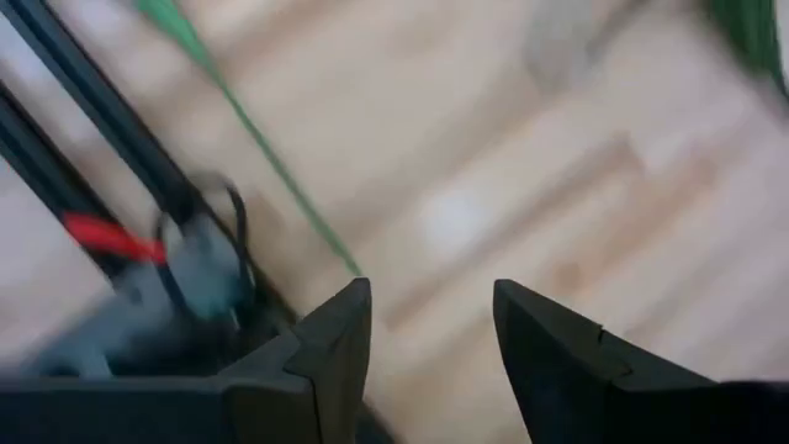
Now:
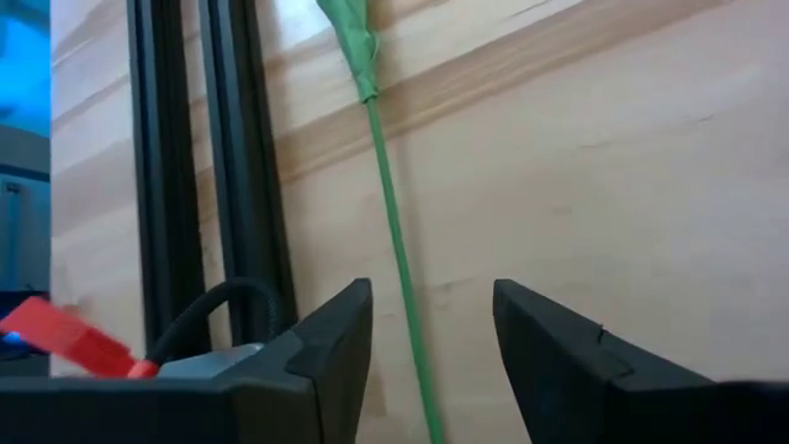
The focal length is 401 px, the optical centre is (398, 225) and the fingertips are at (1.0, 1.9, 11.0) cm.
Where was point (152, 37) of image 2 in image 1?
out of view
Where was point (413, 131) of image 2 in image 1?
[243, 79]
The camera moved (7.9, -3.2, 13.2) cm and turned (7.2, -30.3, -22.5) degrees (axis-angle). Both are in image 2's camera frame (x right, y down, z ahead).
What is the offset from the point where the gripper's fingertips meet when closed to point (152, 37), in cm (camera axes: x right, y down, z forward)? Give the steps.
In image 1: out of view, so can't triangulate
Estimated depth ≈ 22.1 cm
Right of the camera ≈ -13.8 cm
Down from the camera ≈ -10.5 cm
From the fingertips = (right, down, depth) - fingertips = (-13.8, -10.5, 22.1) - (1.0, 1.9, 11.0) = (-14.8, -12.4, 11.1) cm
If I closed now, would that point be between the fingertips? no
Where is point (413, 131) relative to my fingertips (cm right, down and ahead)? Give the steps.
In image 1: (243, 79)
Lens distortion: small
Corrected for the turn = (243, 79) rotated by (-7.2, 30.3, 22.5) degrees = (513, 132)
Parallax in x = 513 - 413 = 100 px
Pixels from centre = 513 - 398 = 115 px
Depth = (focal length · move right - pixels from centre · move ahead) / parallax = (401 · 7.9 - 115 · 13.2) / 100 = (3167.9 - 1518) / 100 = 1649.9 / 100 = 16.5 cm
Right of the camera = (x - centre x) · depth / focal length = (413 - 398) · 16.5 / 401 = 0.6 cm
Down from the camera = (y - centre y) · depth / focal length = (131 - 225) · 16.5 / 401 = -3.9 cm
From the fingertips = (right, down, depth) - fingertips = (0.6, -3.9, 16.5) - (1.0, 1.9, 11.0) = (-0.4, -5.8, 5.5) cm
If I closed now, would that point be between the fingertips? no
